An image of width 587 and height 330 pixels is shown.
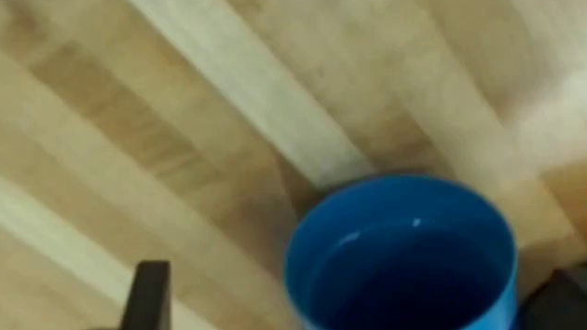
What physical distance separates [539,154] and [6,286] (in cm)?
26.2

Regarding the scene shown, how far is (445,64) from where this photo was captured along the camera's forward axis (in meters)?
0.268

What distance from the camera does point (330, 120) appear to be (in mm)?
280

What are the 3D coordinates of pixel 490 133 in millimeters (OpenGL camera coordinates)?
(80, 12, -289)

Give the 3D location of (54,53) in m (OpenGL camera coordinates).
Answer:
(-0.090, 0.042, -0.254)

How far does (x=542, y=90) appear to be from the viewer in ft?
0.911

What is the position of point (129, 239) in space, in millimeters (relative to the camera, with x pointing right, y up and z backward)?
(-78, -35, -317)

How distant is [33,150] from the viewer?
0.282m

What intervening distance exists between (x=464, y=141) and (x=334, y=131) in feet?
0.179

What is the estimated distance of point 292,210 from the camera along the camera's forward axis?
1.016 feet

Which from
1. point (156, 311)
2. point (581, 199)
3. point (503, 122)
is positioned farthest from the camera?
point (581, 199)

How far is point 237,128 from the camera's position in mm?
280

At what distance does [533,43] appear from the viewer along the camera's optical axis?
0.265 meters

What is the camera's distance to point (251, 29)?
0.253m

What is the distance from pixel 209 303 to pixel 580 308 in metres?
0.231

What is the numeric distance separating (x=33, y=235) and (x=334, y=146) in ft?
0.486

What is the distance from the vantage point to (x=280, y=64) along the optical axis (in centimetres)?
26.3

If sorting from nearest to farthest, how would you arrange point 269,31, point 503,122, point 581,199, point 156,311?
point 156,311 < point 269,31 < point 503,122 < point 581,199

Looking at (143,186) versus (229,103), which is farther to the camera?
(143,186)

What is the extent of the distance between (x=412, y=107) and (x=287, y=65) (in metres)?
0.054

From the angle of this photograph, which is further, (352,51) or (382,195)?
(382,195)
